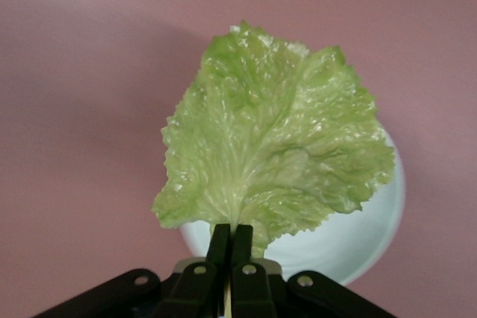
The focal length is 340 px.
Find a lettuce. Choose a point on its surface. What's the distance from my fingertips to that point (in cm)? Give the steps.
Where the fingertips would meet: pixel (232, 257), depth ≈ 16.4 cm
Lettuce: pixel (274, 138), depth ≈ 15.6 cm
Ahead = object depth − fingertip depth = 15.6 − 16.4 = -0.8 cm
Right of the fingertips ≈ 2.0 cm
Down from the fingertips ≈ -5.8 cm
Total distance = √(ahead² + right² + down²) = √((-0.8)² + 2.0² + (-5.8)²) = 6.2 cm
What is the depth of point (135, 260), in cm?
32.7
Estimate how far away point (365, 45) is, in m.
0.309
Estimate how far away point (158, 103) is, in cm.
30.6
